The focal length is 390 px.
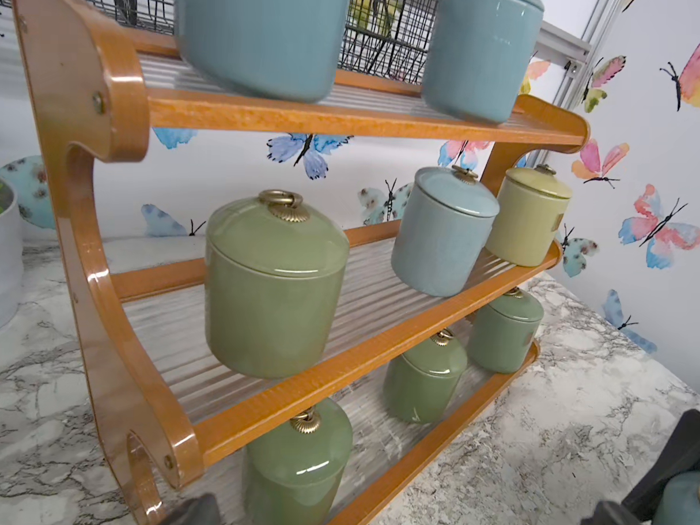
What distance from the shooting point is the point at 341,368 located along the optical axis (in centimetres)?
24.4

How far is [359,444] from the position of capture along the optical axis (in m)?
0.379

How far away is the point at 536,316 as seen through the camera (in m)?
0.449

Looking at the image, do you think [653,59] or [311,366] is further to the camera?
[653,59]

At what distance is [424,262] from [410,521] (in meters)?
0.219

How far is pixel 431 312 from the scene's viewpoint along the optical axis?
1.037 feet

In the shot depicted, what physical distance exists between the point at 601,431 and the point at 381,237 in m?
0.386

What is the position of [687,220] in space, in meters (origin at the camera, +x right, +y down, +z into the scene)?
(0.632, -0.074, 0.659)

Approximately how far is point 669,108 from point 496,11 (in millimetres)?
669

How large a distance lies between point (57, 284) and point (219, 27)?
0.422m

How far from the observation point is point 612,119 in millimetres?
778

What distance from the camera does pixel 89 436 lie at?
0.342 m

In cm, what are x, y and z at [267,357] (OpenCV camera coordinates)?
(-4.4, 5.0, 21.7)

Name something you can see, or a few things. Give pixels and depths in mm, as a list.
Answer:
- shelf [90, 121]: 151 mm

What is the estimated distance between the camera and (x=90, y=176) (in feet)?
0.657

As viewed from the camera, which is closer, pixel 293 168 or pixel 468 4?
pixel 468 4

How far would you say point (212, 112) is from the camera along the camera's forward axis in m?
0.152

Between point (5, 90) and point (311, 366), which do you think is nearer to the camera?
point (311, 366)
